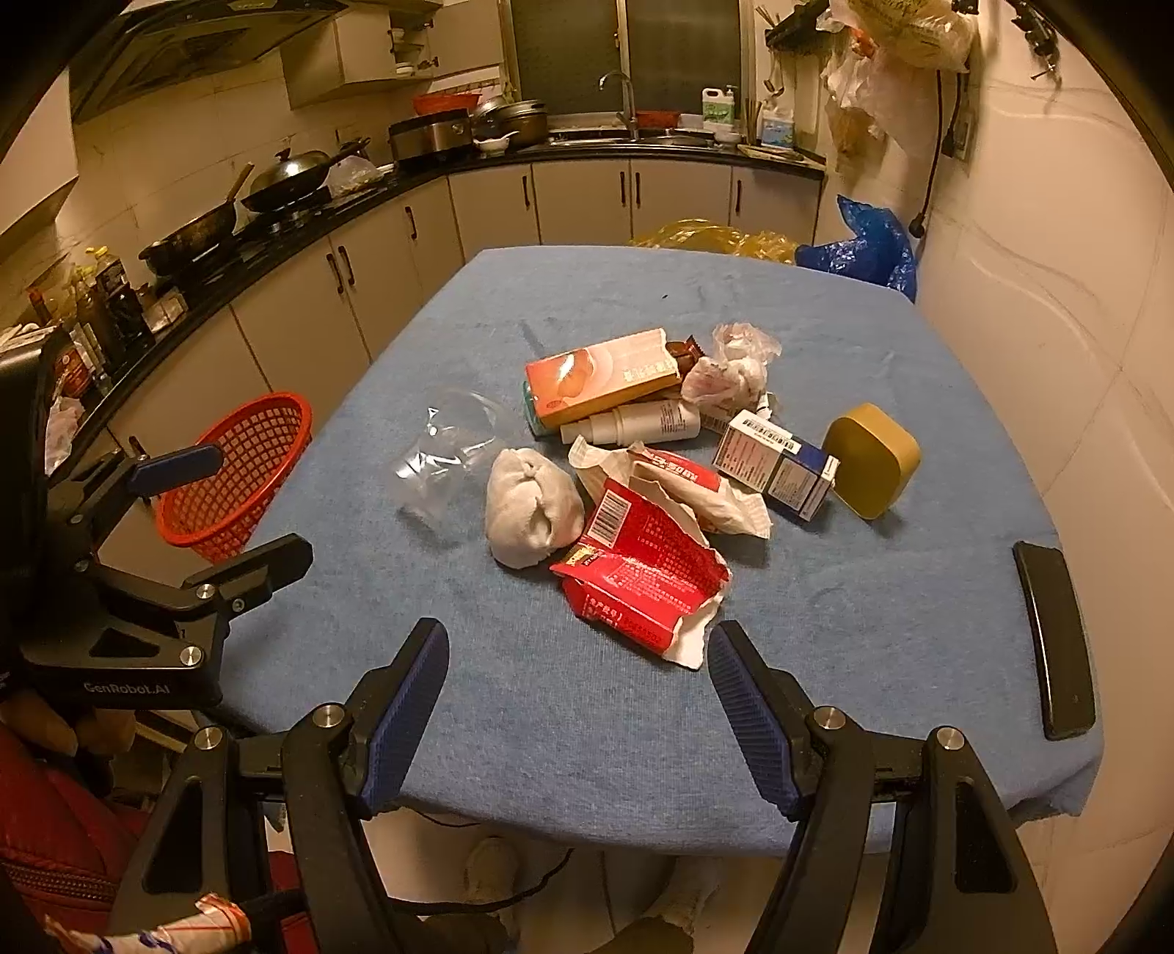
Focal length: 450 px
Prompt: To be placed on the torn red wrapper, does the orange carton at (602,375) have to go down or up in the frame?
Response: Down

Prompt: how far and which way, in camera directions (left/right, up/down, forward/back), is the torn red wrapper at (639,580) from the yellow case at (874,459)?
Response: 6.2 in left, then 2.7 in down, then 0.3 in back

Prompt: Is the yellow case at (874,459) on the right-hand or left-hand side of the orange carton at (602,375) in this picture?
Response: Right

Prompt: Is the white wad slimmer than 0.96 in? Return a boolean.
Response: False

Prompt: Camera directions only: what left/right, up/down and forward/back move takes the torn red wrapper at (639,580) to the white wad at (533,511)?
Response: 2.2 in left, then 1.5 in up, then 0.0 in forward

